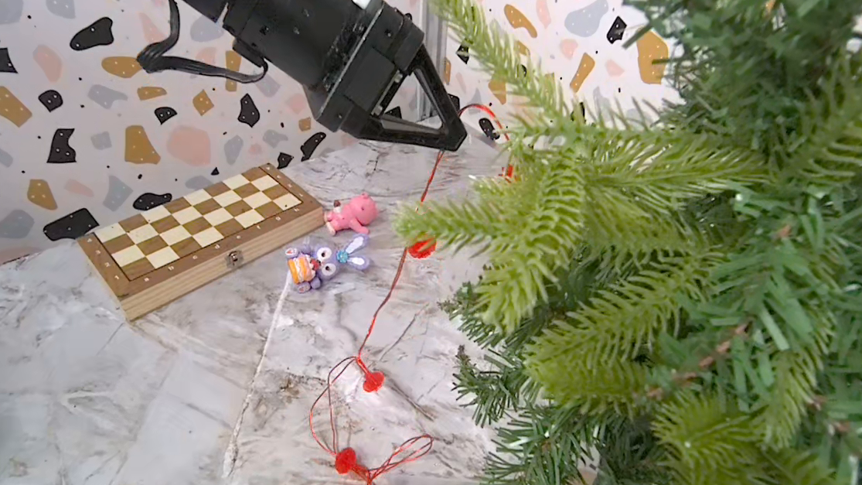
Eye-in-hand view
Would panning the wrist camera slightly right bring the tree nearer the image centre? Answer: yes
After rotating the frame by 180°, which direction from the tree, right or left, would you look to find the pink toy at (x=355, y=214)? Answer: right
